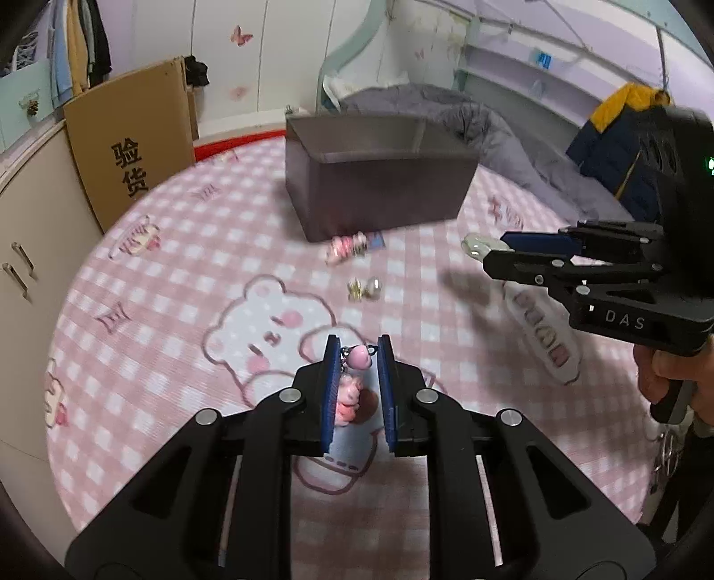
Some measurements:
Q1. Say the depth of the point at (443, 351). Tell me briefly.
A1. Roughly 6.0 inches from the viewpoint.

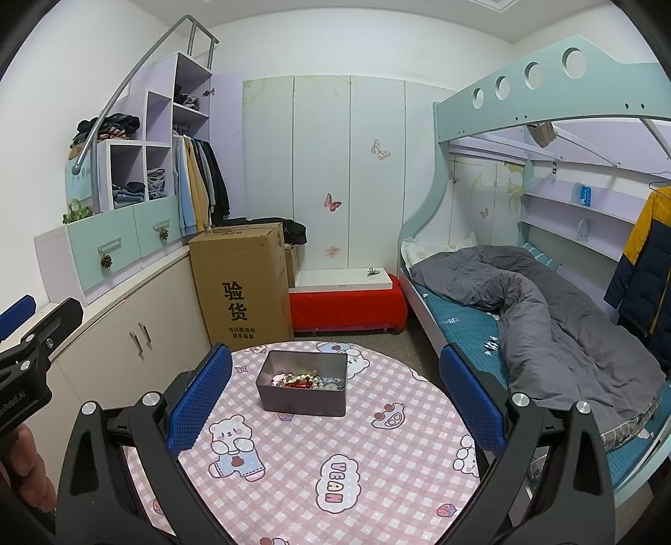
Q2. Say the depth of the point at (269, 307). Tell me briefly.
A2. Roughly 49.6 inches from the viewpoint.

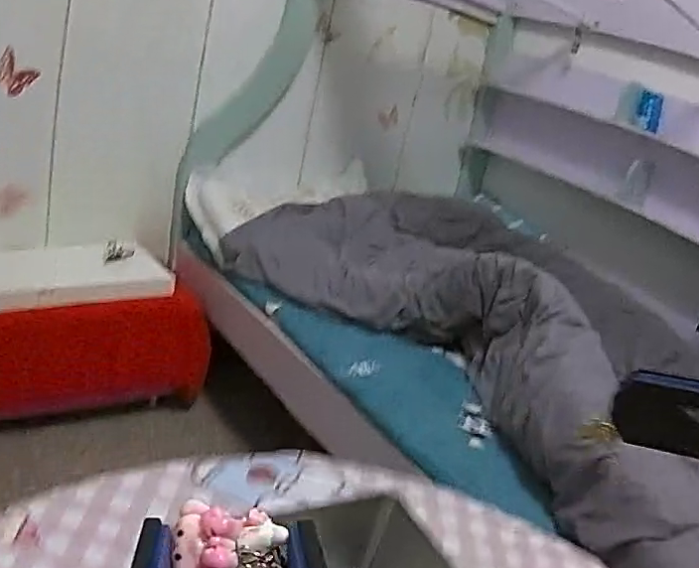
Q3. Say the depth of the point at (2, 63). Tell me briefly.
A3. Roughly 50.9 inches from the viewpoint.

